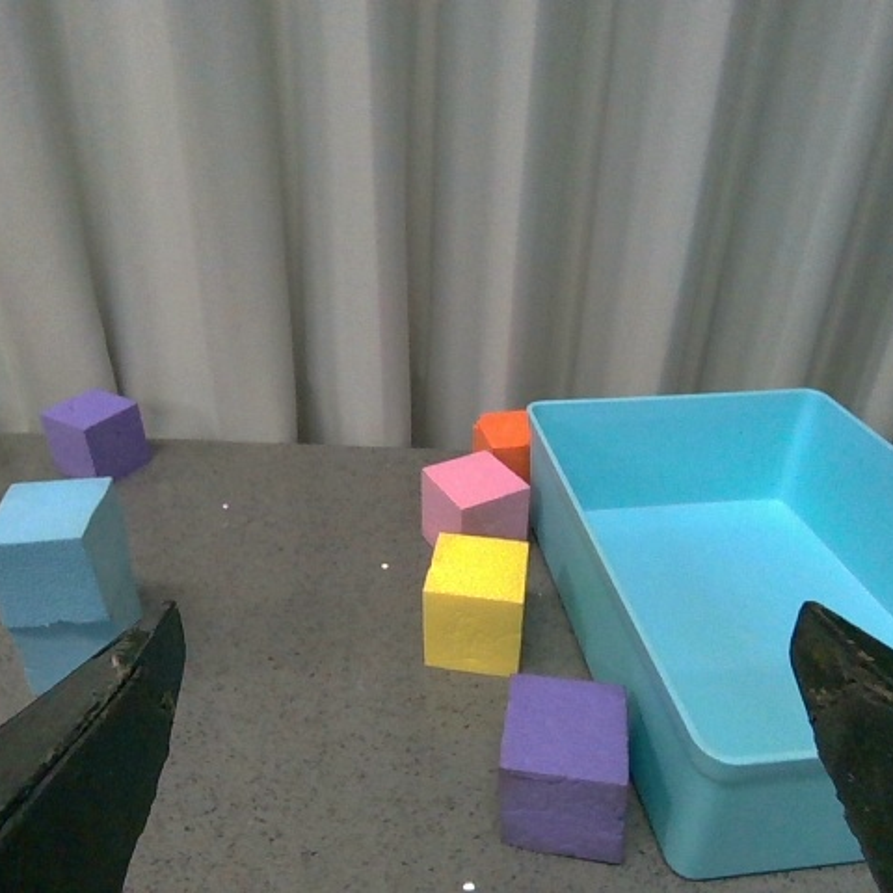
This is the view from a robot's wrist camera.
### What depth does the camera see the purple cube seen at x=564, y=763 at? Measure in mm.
about 334 mm

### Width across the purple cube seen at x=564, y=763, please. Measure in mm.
about 58 mm

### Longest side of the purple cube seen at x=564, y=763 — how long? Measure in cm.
about 8.1 cm

